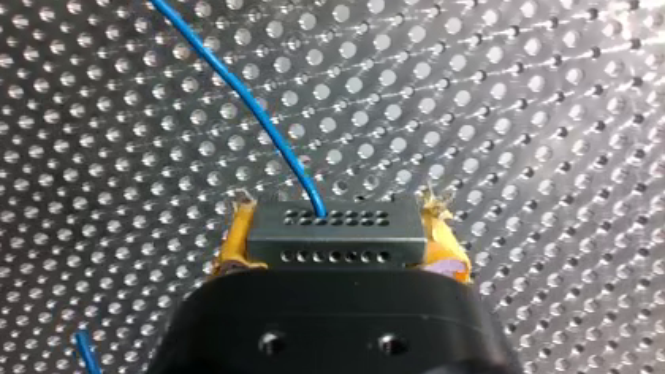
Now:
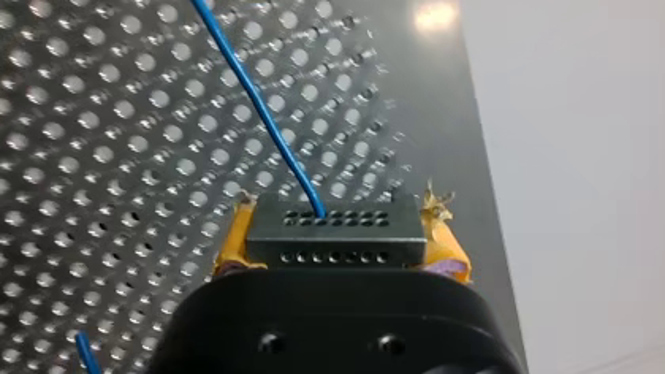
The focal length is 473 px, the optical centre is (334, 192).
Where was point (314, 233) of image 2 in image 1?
moved
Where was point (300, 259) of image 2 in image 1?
moved
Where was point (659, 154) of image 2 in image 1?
out of view
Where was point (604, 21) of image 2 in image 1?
out of view
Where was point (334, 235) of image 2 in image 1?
moved
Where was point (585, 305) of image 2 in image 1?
out of view
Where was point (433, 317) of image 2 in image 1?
on the gripper
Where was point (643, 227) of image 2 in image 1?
out of view
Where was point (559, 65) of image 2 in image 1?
out of view
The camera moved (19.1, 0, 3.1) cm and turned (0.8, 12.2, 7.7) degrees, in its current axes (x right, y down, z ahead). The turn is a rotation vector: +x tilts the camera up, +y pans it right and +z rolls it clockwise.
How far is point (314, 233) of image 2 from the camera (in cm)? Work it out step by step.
Same point in image 1: it moved, so can't triangulate
Estimated depth ≈ 11.7 cm
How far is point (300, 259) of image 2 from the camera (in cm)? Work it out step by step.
Same point in image 1: it moved, so can't triangulate
Estimated depth ≈ 11.9 cm
